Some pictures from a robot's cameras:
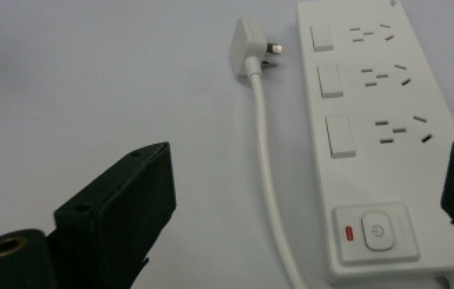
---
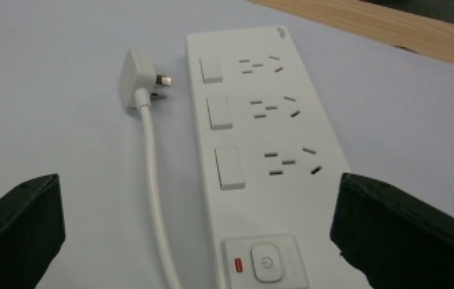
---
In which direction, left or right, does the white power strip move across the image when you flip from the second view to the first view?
right

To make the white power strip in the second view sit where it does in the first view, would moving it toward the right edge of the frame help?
yes

